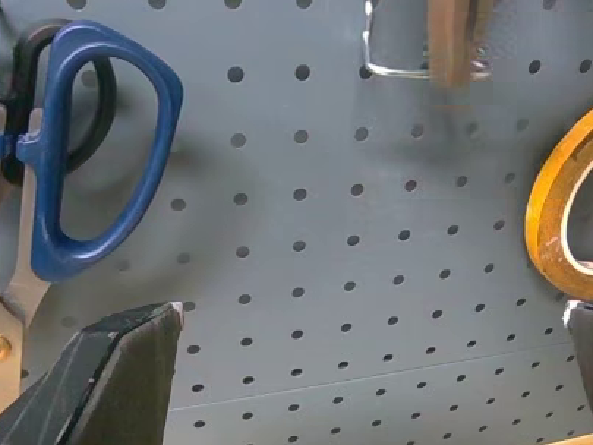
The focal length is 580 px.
Query: Depth reading at the point at column 129, row 151?
Result: 8.2 inches.
Query: Find the distance between the point at column 163, row 218 and the camera.
Result: 8.8 inches.
Query: What depth would a depth sensor at the camera report for the point at column 357, row 68?
Result: 8.4 inches.
Query: Compare the depth of the point at column 542, row 308 and the point at column 286, row 41. Which is farther?
Result: The point at column 542, row 308.
Query: Roughly how much farther back than the point at column 277, row 2 is the point at column 412, row 400?
Result: 4.4 inches.
Query: Checking: how far is the point at column 129, row 151 from the point at column 542, row 308?
Result: 8.6 inches.
